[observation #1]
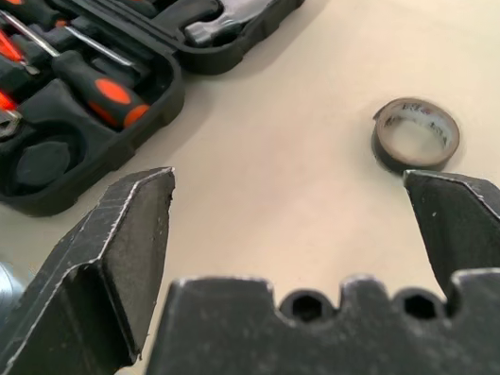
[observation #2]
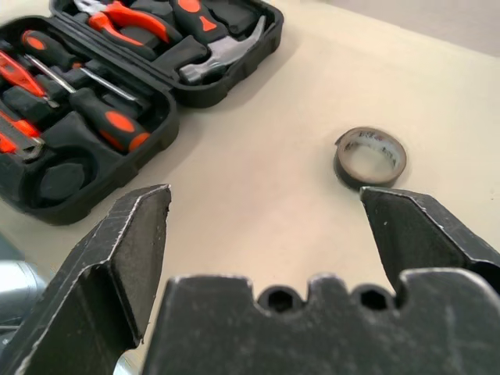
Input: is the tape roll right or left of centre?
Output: Right.
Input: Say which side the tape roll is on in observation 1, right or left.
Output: Right.
